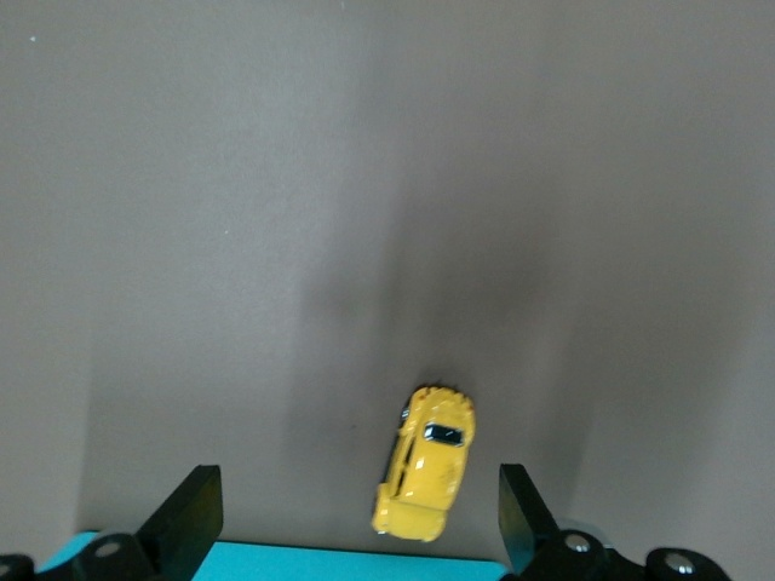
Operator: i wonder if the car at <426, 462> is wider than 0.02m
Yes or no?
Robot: Yes.
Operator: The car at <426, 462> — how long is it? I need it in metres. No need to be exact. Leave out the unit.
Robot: 0.09
